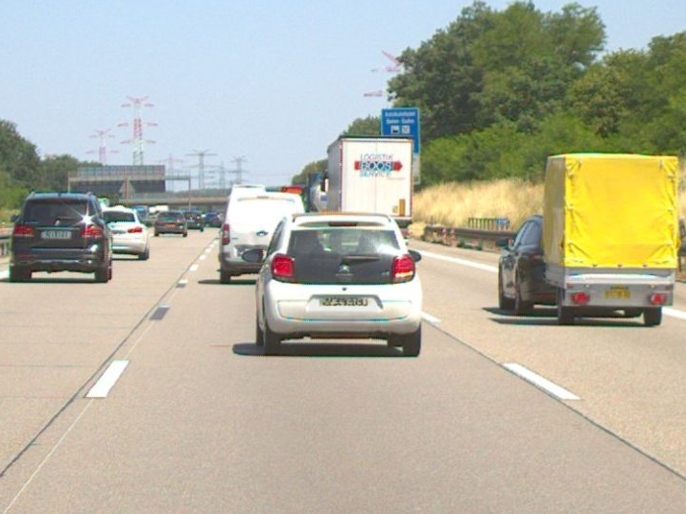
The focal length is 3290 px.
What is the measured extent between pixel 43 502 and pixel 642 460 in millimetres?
4532

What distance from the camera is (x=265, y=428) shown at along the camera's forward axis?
70.4 feet

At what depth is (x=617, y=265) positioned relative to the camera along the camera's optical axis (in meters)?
41.8

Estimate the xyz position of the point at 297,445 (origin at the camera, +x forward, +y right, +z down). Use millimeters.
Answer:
(20063, -277, 1144)

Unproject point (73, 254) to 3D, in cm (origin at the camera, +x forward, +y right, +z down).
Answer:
(6200, -509, -5)

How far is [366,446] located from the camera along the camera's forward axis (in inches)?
795

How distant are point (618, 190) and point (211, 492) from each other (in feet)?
83.0

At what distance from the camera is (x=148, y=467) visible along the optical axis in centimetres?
1834

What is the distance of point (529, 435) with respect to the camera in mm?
21327

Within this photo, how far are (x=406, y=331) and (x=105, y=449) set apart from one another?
12.9 m

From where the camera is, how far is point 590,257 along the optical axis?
43934mm

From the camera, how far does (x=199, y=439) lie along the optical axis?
2033 cm

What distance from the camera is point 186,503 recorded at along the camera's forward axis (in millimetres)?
16244

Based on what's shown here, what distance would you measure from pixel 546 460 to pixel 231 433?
280cm

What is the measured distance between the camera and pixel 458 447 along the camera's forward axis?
66.0 feet

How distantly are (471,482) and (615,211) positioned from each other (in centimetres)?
2434

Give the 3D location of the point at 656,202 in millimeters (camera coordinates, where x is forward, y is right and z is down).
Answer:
(41718, 3972, -685)
